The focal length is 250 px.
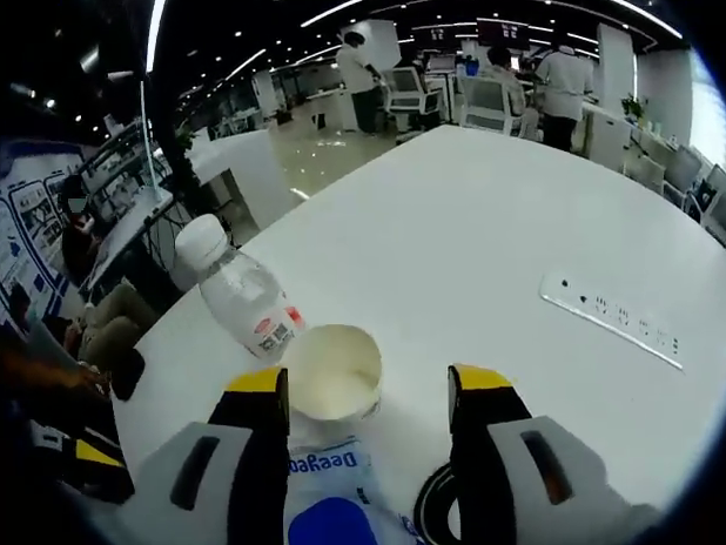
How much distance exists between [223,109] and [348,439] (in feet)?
20.408

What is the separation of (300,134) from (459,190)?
4842mm

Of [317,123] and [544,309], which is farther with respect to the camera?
[317,123]

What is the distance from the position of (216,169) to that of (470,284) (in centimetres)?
176.8

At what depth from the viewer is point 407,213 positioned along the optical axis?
392 millimetres

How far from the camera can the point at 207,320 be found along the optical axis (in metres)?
0.314

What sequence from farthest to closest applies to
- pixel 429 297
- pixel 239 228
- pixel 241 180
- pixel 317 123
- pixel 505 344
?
1. pixel 317 123
2. pixel 239 228
3. pixel 241 180
4. pixel 429 297
5. pixel 505 344

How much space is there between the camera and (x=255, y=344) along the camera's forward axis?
0.162 metres

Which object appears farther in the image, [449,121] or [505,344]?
[449,121]

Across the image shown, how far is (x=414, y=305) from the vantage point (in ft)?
0.880

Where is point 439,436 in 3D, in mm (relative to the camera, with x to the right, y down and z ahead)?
(64, 138, 169)

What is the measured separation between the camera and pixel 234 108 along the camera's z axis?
4173 millimetres

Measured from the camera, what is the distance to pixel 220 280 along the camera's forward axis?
0.447ft

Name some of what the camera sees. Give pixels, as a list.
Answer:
- paper cup (331, 371)

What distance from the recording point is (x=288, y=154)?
138.91 inches

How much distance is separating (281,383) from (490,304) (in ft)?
0.761

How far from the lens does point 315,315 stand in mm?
286

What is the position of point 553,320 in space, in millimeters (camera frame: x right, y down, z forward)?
(208, 54, 210)
